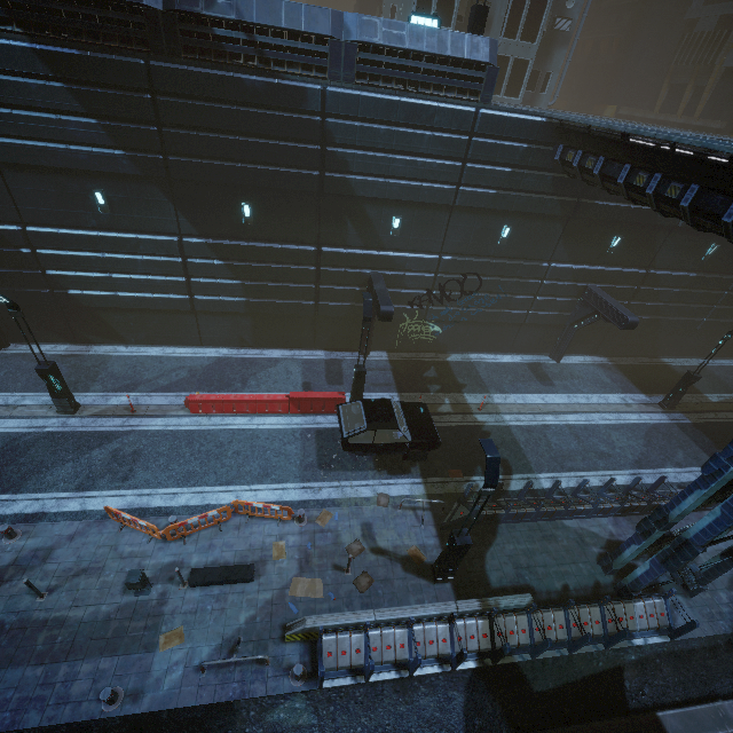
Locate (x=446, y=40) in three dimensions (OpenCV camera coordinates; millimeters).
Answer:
(2949, -12072, 13578)

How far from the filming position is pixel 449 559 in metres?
10.8

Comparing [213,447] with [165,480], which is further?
[213,447]

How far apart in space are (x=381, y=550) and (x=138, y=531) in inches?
315

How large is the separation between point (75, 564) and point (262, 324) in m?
12.2

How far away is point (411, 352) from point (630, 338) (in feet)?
46.9

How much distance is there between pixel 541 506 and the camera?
13.2m

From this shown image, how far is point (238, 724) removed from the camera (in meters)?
9.14

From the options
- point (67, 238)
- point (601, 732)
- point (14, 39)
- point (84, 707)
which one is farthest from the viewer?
point (67, 238)

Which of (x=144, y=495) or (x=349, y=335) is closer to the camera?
(x=144, y=495)

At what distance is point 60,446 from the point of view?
14.0 m

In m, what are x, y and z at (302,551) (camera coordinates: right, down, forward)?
(-2.09, 6.07, 12.02)

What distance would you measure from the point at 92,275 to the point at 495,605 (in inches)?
802

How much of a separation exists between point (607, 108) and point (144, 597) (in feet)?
172

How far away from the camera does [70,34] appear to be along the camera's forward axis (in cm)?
1207

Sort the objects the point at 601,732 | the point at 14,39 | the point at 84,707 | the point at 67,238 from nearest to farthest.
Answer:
the point at 84,707 < the point at 601,732 < the point at 14,39 < the point at 67,238

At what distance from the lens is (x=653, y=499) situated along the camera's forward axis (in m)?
14.0

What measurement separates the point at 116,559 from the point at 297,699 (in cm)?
667

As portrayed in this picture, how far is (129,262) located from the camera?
53.6 feet

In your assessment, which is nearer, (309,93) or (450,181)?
(309,93)

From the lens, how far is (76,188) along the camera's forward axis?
1451 cm

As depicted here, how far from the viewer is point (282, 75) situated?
13.3 meters

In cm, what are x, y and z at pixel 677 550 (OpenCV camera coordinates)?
(862, 509, 1016)
